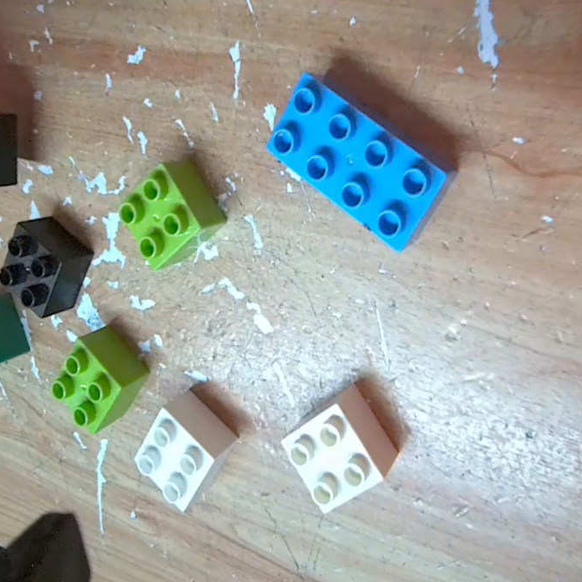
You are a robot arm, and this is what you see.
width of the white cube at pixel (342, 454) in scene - 3.7 centimeters
